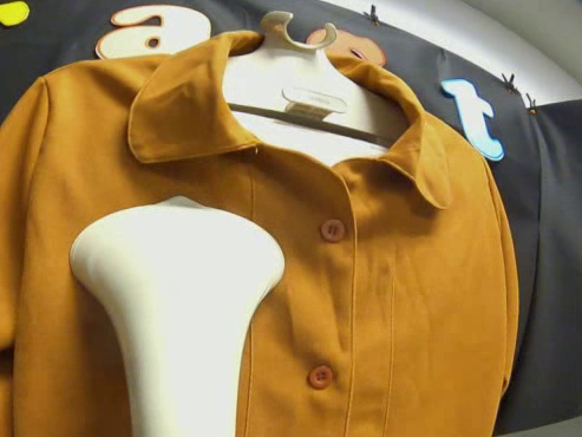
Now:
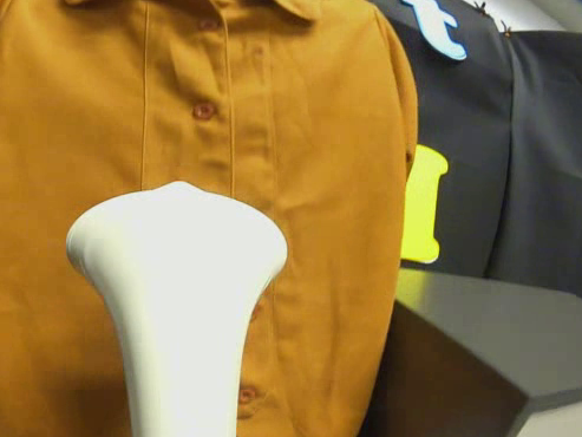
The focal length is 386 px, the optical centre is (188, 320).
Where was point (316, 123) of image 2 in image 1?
[429, 366]
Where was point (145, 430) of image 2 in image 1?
on the gripper
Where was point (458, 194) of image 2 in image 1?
hidden
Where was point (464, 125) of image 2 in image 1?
hidden
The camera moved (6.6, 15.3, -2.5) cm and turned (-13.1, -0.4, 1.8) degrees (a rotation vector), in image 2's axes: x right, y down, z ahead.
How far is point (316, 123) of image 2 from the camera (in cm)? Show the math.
Same point in image 1: (429, 366)
Lens distortion: too large to triangulate
Depth by eye ≈ 24.9 cm
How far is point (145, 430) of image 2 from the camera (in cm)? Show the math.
Same point in image 1: it moves with the camera, so can't triangulate
Depth by eye ≈ 11.9 cm
